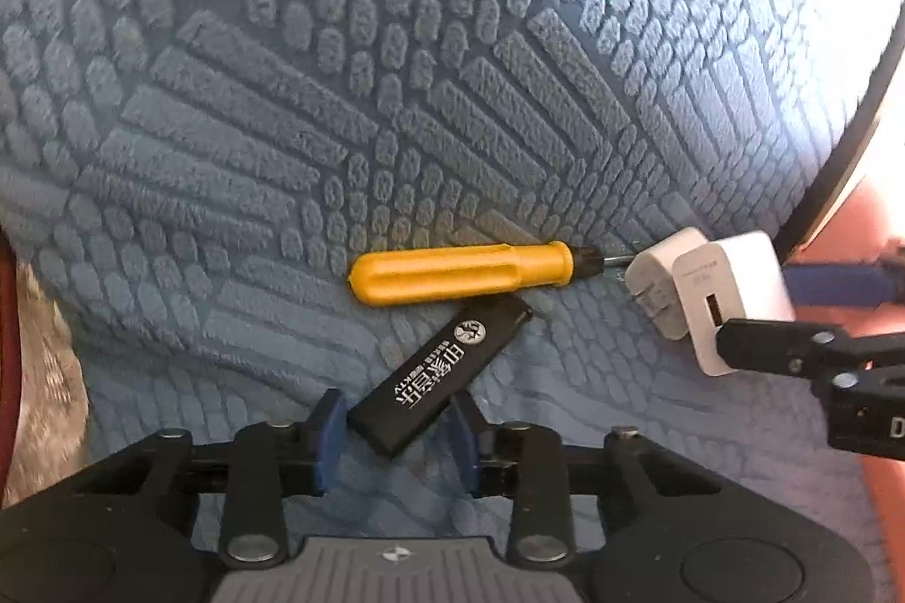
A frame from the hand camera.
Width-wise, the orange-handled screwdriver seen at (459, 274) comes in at 0.7 inches.
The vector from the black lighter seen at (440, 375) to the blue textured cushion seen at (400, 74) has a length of 3.7 inches.
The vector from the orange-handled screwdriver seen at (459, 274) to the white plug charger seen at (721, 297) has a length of 4.1 inches.
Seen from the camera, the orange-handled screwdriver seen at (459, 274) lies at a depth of 6.5 inches.
